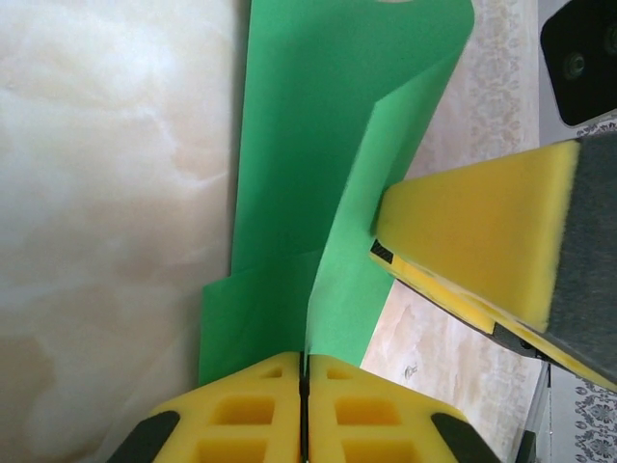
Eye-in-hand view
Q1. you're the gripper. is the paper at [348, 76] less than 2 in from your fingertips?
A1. No.

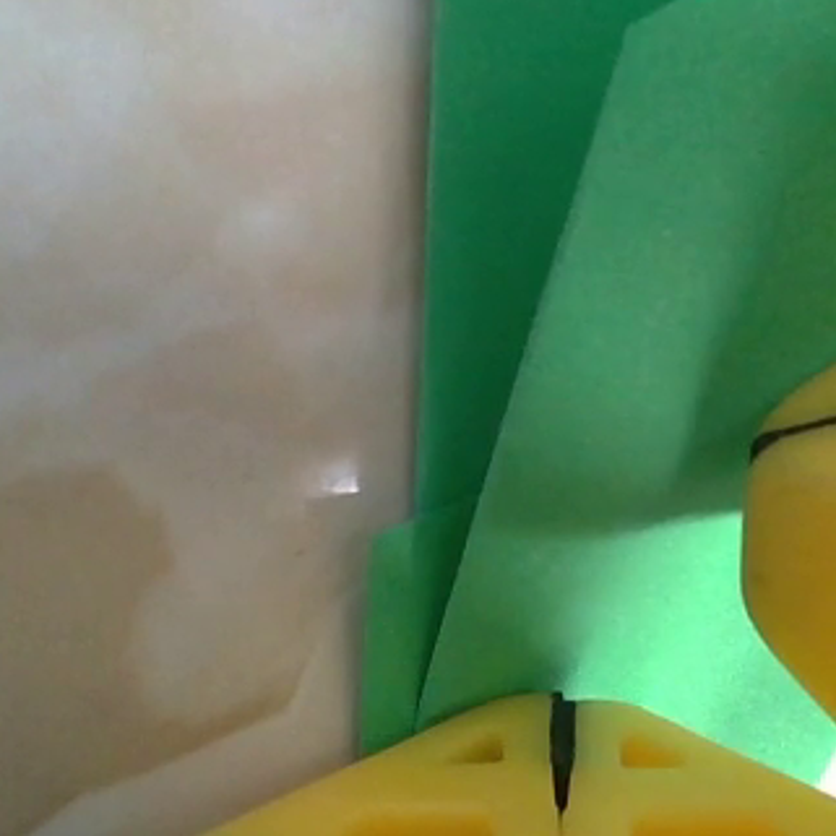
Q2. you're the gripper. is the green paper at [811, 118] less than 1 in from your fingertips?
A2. No.

